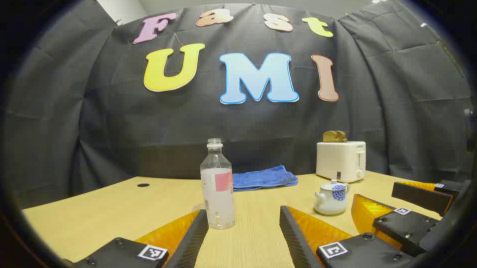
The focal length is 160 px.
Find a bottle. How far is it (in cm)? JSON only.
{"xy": [215, 166], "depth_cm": 28.6}
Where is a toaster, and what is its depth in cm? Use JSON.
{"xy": [340, 156], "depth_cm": 50.9}
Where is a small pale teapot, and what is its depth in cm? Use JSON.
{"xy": [331, 203], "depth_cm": 27.8}
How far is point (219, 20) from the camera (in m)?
0.70
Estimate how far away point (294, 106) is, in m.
0.71
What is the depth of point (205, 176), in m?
0.28
